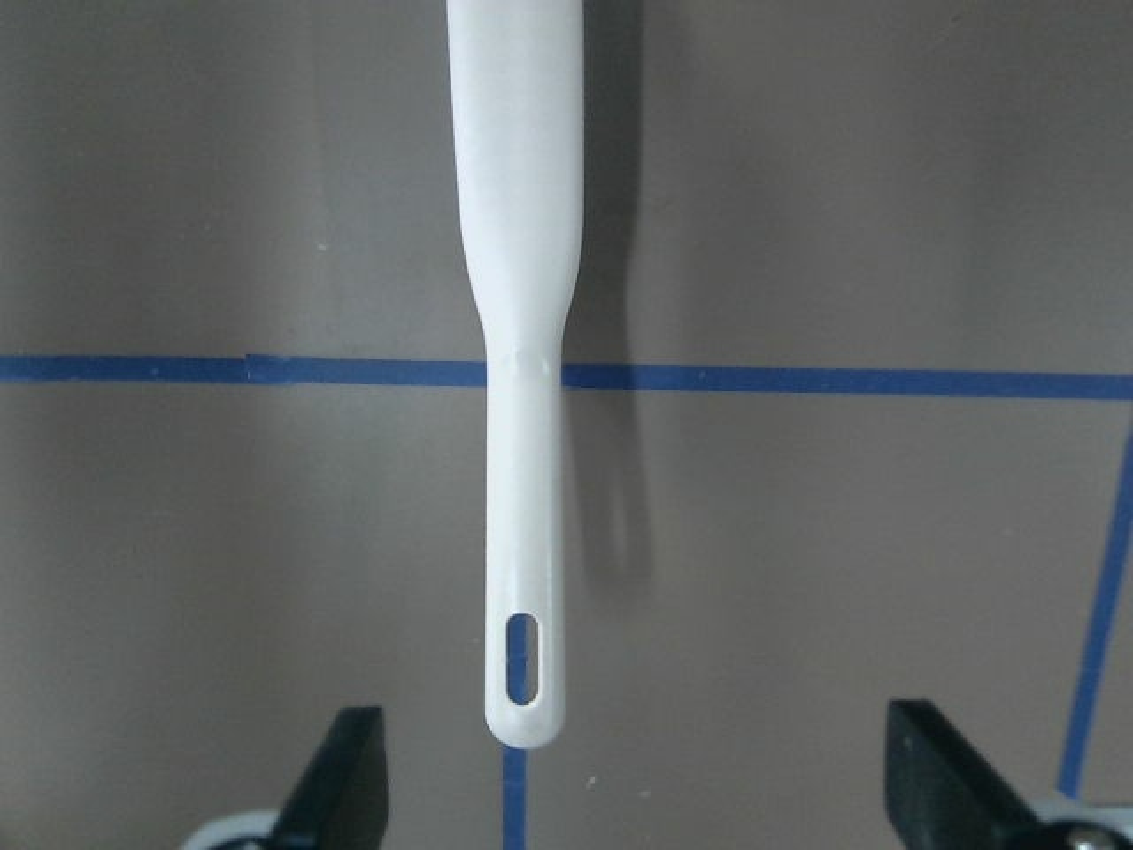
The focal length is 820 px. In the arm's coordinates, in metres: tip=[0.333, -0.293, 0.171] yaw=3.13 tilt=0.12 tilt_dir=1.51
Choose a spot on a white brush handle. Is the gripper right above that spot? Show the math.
White brush handle: at (528, 443)
Spot straight below the gripper: (604, 485)
Gap right in the picture ≈ -0.026 m
Gap up in the picture ≈ 0.032 m
Picture right, in the arm's axes = (cos(yaw), sin(yaw)) = (cos(3.13), sin(3.13)) = (-1.000, 0.012)
Picture up, in the arm's axes = (-sin(yaw), cos(yaw)) = (-0.012, -1.000)
Move = gap right × picture right + gap up × picture up = -0.026 × (-1.000, 0.012) + 0.032 × (-0.012, -1.000) = (0.026, -0.032) m
New position = tip + move = (0.333, -0.293) + (0.026, -0.032) = (0.359, -0.325) m
Length of the move = √(0.026² + (-0.032)²) = 0.041 m
Lined up (within 0.02 m)? 0.041 ≥ 0.02, so no
